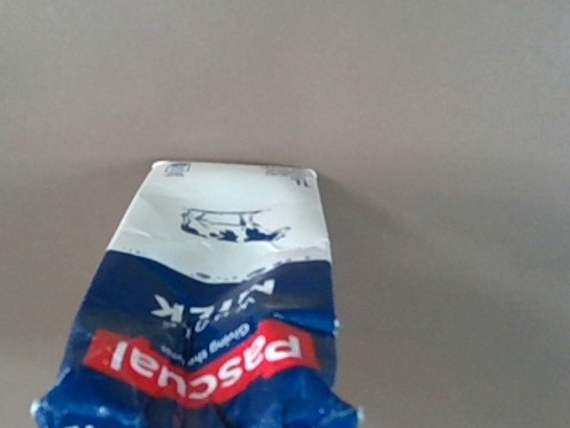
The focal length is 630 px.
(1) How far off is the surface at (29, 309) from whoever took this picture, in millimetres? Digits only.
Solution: 310
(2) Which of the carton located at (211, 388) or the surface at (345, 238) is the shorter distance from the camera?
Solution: carton located at (211, 388)
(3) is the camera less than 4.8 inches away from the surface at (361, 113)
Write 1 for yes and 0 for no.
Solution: 0
